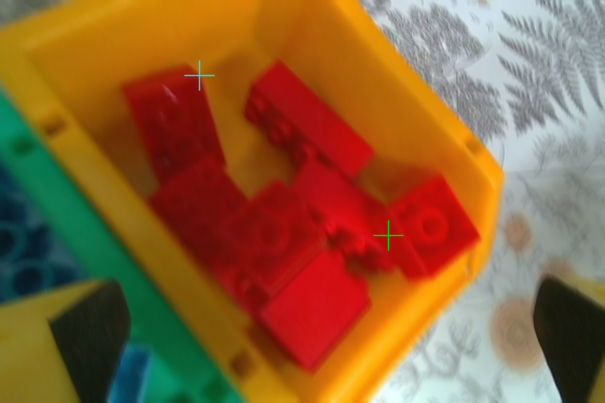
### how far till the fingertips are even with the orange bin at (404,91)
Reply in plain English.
8.8 centimeters forward.

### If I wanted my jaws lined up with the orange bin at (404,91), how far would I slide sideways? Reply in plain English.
Close to 3.0 centimeters right.

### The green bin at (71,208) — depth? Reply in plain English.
Its depth is about 11.8 centimeters.

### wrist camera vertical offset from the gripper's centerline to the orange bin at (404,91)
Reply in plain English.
Roughly 1.9 centimeters up.

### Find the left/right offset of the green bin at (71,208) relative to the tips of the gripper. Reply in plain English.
Probably 7.3 centimeters left.

